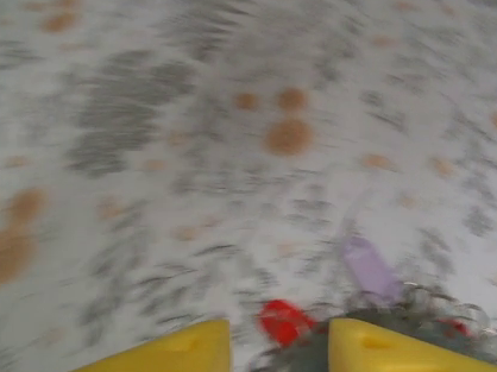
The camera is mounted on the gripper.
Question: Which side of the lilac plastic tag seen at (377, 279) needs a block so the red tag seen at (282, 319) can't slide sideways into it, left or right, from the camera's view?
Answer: left

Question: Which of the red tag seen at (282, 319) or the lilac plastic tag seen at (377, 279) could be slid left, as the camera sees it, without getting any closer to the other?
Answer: the red tag

